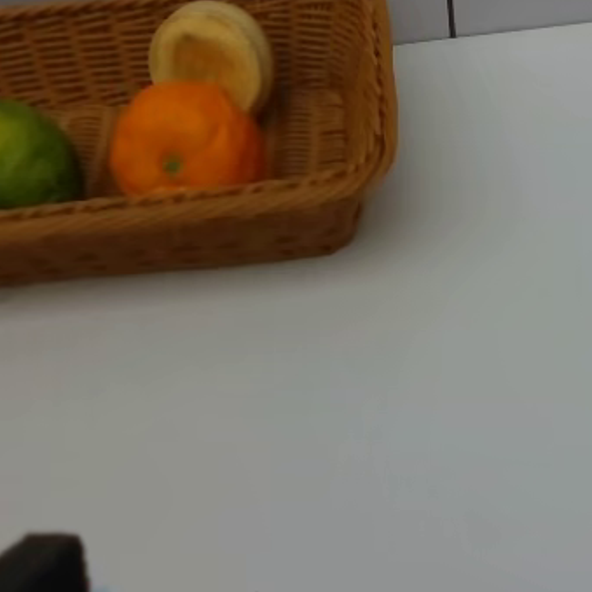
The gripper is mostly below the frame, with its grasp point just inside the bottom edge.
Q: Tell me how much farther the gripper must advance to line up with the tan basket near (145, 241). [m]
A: ~0.378 m
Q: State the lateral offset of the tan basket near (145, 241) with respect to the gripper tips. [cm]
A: left 14.3 cm
